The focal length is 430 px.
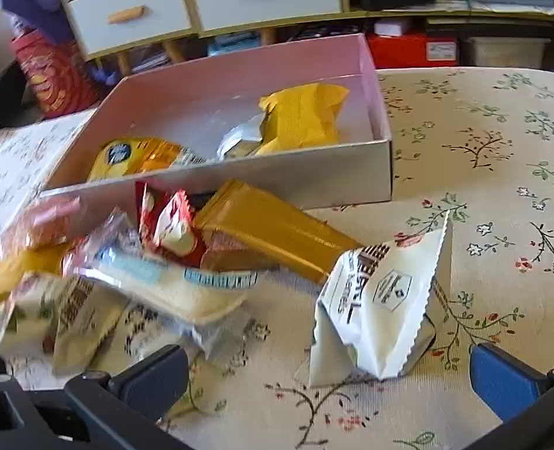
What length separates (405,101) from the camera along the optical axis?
355mm

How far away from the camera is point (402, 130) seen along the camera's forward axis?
32.5 cm

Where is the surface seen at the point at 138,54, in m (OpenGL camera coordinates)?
(-0.423, 0.509, -1.188)

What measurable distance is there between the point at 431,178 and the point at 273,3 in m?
0.86

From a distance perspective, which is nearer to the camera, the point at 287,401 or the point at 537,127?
the point at 287,401

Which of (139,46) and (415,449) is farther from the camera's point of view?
(139,46)

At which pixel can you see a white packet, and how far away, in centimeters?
(379, 304), 15.5 centimeters

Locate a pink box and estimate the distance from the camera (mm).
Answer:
(239, 75), 412 mm

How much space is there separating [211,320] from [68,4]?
4.018 ft

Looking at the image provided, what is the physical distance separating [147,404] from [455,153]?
0.878ft

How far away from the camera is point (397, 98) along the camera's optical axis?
0.36 metres

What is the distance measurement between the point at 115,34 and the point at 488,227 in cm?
116.6

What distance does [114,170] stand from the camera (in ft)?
1.03

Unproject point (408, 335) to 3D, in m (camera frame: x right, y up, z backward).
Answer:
(0.044, -0.037, -0.139)

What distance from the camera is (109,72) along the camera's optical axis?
1225 mm

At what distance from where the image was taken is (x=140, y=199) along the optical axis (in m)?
0.27

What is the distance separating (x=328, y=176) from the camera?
257 millimetres

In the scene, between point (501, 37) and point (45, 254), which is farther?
point (501, 37)

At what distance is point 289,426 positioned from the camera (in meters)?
0.18

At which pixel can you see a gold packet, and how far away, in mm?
(274, 229), 227 mm
